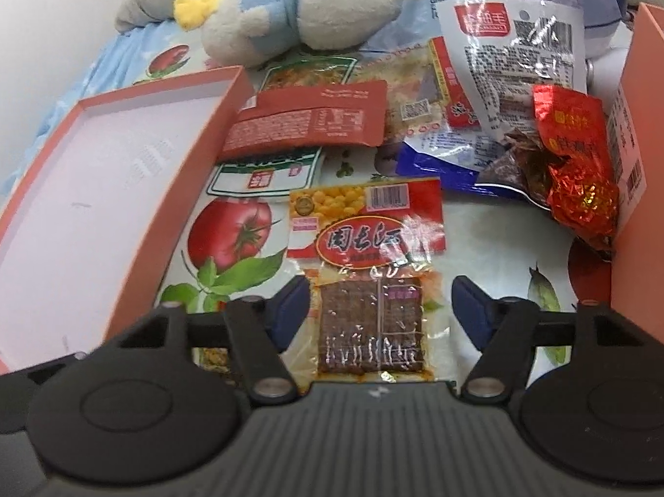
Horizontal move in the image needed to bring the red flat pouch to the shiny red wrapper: right.
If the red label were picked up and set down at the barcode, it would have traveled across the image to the right.
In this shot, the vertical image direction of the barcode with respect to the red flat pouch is up.
